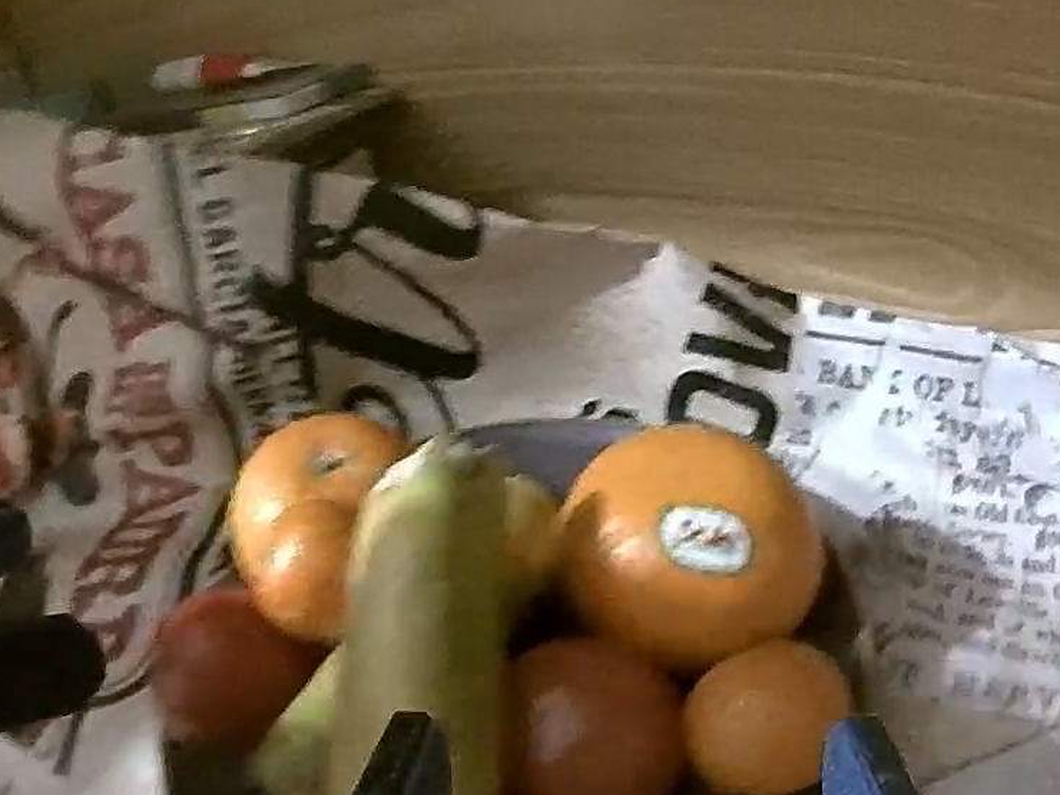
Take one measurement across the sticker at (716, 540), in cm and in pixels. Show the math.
Actual size: about 2.1 cm
Edge pixels: (659, 540), (751, 540)
Apparent size = 751 - 659 = 92 px
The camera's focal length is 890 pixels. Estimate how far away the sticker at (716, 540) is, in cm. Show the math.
Distance from the camera = focal length * actual size / apparent size = 890 * 2.1 / 92 = 20.3 cm
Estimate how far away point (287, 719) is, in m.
0.20
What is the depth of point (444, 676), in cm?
17.1
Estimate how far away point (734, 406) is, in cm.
32.0
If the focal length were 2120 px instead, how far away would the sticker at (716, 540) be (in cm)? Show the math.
Distance from the camera = focal length * actual size / apparent size = 2120 * 2.1 / 92 = 48.4 cm
